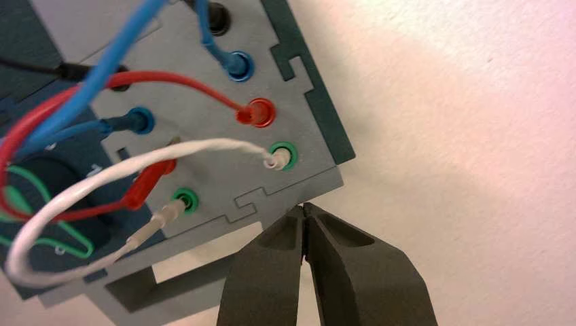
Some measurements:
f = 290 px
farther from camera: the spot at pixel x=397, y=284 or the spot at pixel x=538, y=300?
I think the spot at pixel x=538, y=300.
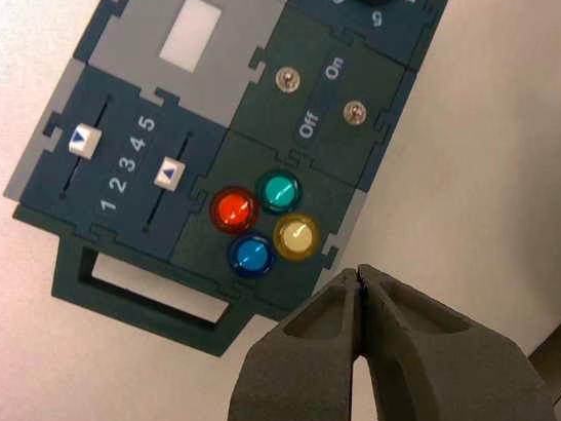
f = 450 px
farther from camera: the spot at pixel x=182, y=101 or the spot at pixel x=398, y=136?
I think the spot at pixel x=398, y=136.
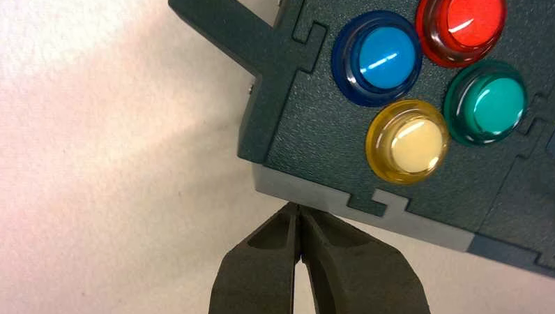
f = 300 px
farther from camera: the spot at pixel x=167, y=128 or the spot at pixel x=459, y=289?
I think the spot at pixel x=459, y=289.
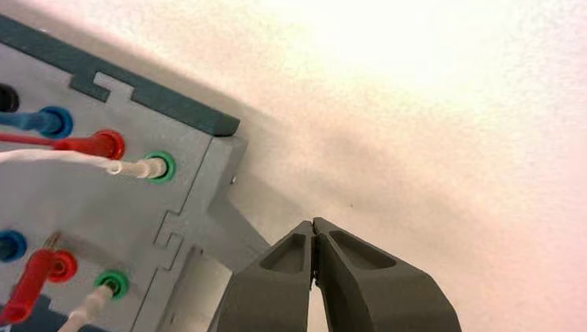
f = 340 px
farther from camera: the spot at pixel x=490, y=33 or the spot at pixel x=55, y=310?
I think the spot at pixel x=490, y=33.
